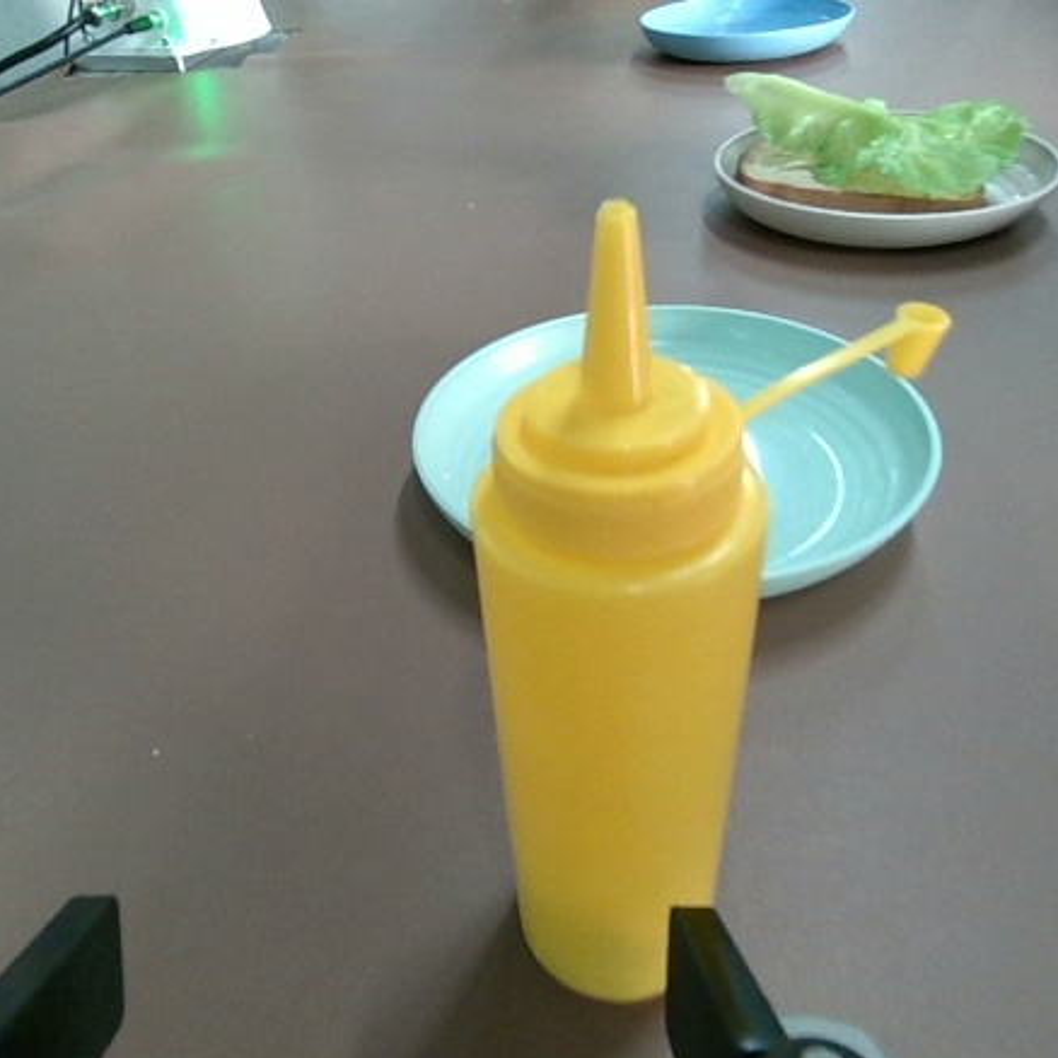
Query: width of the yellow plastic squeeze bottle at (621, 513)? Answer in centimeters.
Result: 4.5
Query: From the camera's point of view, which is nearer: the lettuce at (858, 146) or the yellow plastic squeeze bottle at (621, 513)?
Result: yellow plastic squeeze bottle
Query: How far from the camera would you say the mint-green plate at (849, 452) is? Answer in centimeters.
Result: 36.2
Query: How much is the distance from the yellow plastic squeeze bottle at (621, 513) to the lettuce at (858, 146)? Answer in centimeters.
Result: 53.5
